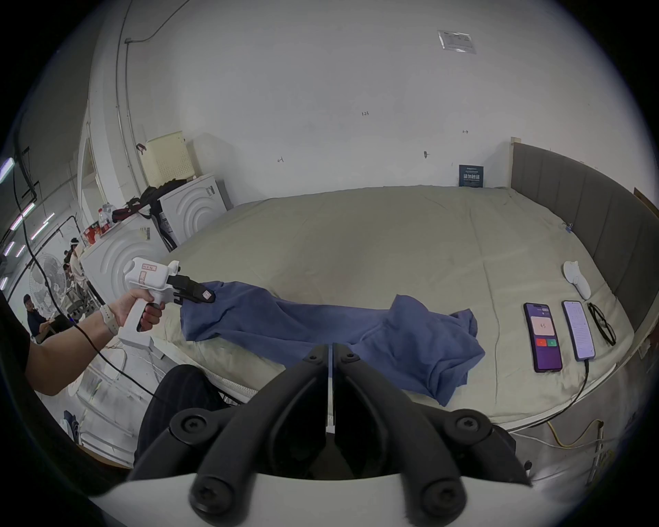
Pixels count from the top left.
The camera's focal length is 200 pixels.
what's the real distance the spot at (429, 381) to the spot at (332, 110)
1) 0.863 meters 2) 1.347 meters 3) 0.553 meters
2
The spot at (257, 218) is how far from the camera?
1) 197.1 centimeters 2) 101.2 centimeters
2
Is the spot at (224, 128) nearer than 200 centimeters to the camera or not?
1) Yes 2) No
1
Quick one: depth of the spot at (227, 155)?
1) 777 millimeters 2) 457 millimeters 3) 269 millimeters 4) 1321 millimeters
4
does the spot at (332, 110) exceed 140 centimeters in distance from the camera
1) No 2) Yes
1
